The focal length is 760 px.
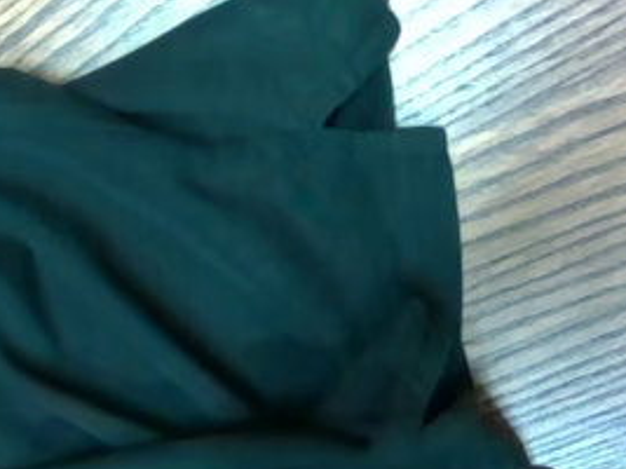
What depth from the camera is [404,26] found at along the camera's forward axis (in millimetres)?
268

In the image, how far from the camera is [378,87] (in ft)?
0.887

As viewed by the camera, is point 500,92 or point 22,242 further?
point 22,242

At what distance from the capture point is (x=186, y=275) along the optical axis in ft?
0.934

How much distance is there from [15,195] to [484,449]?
7.74 inches

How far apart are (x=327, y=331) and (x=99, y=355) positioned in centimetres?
9.0

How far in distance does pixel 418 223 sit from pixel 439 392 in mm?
60

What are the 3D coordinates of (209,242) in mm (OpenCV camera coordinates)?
(-39, 3, 282)

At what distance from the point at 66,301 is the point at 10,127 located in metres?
0.072

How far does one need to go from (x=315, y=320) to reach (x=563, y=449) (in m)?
0.096

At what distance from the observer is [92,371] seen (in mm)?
294

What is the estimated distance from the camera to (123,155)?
27.8 cm

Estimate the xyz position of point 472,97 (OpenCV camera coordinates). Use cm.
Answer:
(5.2, -4.6, 26.9)

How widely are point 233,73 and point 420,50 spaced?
0.211ft

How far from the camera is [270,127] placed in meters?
0.273

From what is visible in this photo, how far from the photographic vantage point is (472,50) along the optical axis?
0.267 metres

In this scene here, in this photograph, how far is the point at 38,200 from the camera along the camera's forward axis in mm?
287

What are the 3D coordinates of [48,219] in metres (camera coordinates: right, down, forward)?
(-0.104, -0.006, 0.286)

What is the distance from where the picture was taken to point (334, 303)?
0.281 metres
